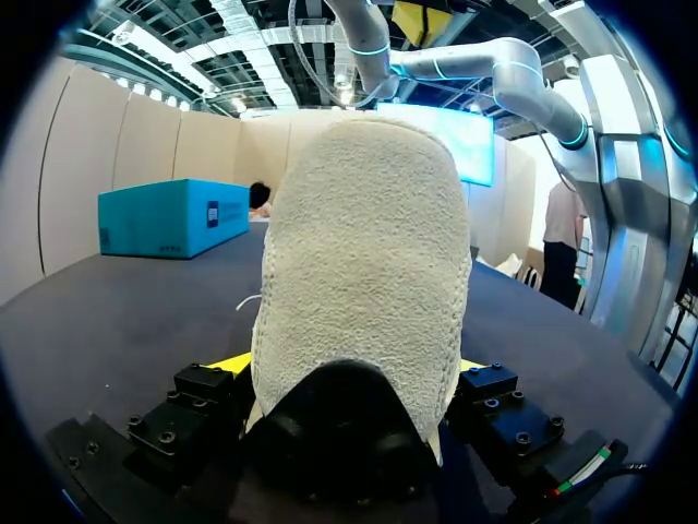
Along the camera's viewing axis, the spot at pixel <238, 265> is 0.33 metres out.
The estimated distance from the spot at pixel <447, 115> to the spot at pixel <497, 203> is 1.12 metres.
The spot at pixel <292, 312> appears at a camera distance of 0.06 metres.
The camera is separated from the spot at pixel <498, 228> by 2.14 metres.
In camera coordinates, the spot at pixel <447, 115> has a depth of 1.53 metres.
Looking through the camera, the spot at pixel <285, 123> is about 2.14 metres away.
Depth-wise, of the spot at pixel <497, 203> and the spot at pixel <430, 201>, the nearer is the spot at pixel <430, 201>.
